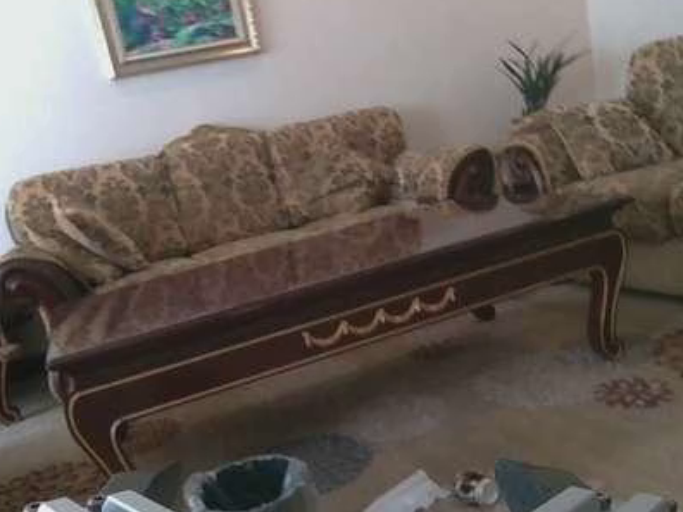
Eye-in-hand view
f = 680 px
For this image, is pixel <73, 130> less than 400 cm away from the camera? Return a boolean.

true

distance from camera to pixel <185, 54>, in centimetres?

363 cm

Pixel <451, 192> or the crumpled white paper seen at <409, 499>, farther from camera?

pixel <451, 192>

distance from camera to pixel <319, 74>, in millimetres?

3921 mm

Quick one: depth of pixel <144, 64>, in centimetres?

356 cm

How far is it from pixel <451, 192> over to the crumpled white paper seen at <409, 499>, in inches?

75 in

